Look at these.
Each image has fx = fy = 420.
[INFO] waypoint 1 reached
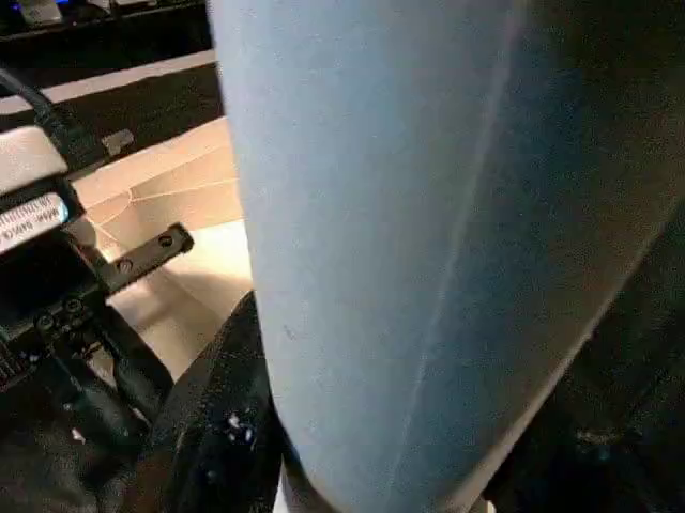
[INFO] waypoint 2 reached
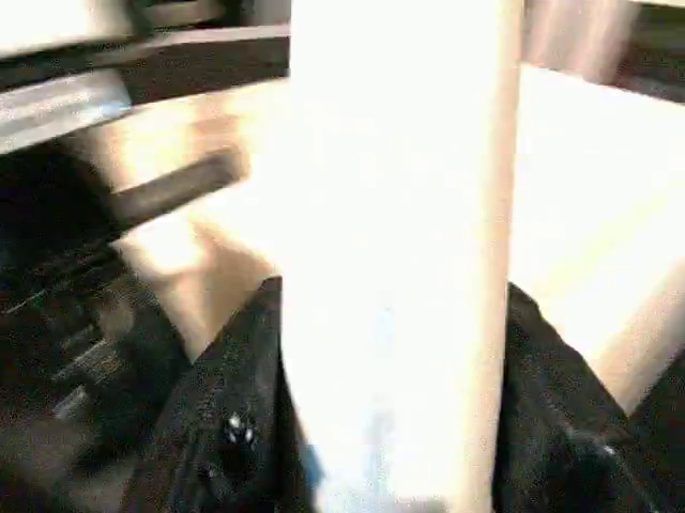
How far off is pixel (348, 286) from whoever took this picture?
6.7cm.
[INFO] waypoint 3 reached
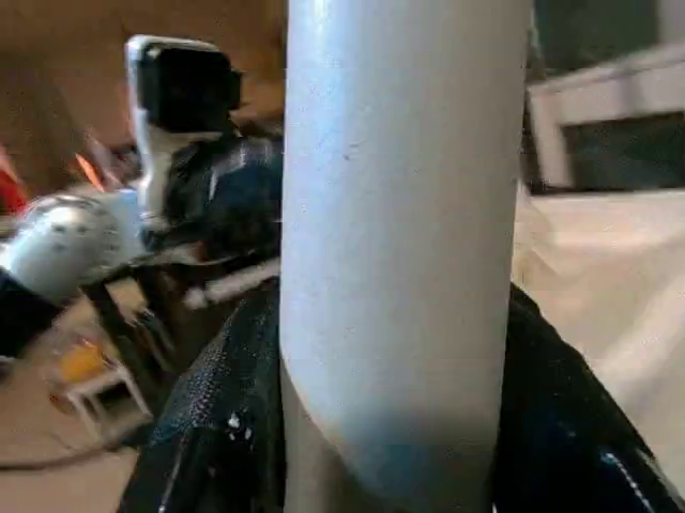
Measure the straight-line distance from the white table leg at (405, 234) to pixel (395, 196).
0.6cm.
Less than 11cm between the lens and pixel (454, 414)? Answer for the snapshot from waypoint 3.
Yes.
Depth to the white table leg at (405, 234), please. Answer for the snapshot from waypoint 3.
6.3cm.
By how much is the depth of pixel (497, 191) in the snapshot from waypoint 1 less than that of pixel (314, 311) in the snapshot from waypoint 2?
3.0cm.
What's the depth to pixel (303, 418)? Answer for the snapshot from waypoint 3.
7.0cm.
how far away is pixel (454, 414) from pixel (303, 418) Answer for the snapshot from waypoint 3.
2.5cm.
